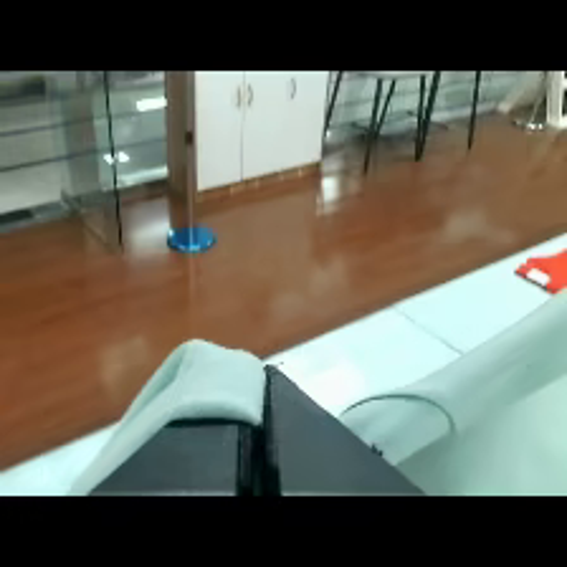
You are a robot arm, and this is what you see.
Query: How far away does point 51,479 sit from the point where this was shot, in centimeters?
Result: 83.2 cm
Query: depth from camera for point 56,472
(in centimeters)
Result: 84.3 cm
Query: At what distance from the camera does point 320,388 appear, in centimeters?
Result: 100.3 cm
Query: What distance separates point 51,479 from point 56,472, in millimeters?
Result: 14 mm
